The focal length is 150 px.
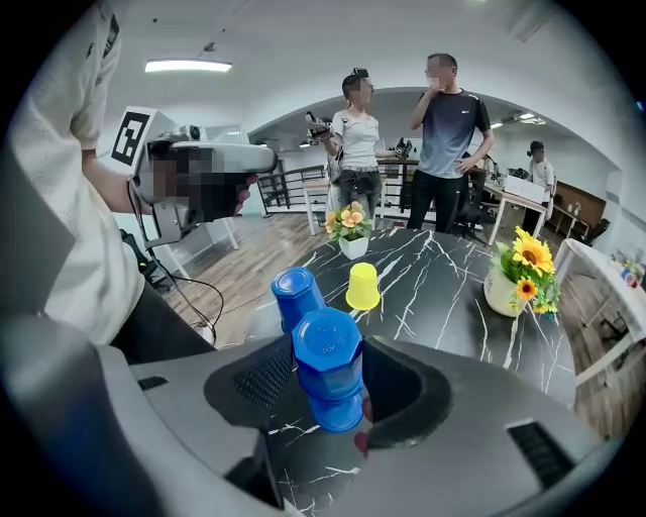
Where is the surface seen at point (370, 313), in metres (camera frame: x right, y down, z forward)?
(0.090, 0.105, 0.296)

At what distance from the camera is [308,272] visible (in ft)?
0.554

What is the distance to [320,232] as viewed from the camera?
2.413m

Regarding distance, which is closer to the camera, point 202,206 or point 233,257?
point 202,206

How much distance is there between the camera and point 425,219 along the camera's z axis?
92.61 inches

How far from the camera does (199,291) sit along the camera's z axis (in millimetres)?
1564

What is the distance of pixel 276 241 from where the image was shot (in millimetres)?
2323

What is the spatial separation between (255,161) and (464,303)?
17.69 inches

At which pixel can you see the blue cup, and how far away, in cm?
(328, 359), 7.8 cm

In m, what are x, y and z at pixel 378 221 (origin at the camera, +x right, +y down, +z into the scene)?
(0.898, -0.714, 2.545)

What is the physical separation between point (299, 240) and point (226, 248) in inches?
53.72

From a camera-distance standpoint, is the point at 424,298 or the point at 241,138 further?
the point at 241,138

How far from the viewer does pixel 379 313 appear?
0.293 m

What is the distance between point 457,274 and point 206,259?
308.6 cm

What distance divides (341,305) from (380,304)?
0.082 m

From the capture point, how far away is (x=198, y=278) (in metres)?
1.801

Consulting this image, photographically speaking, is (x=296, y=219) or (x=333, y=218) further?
(x=296, y=219)

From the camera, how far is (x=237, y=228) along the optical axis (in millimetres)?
3187
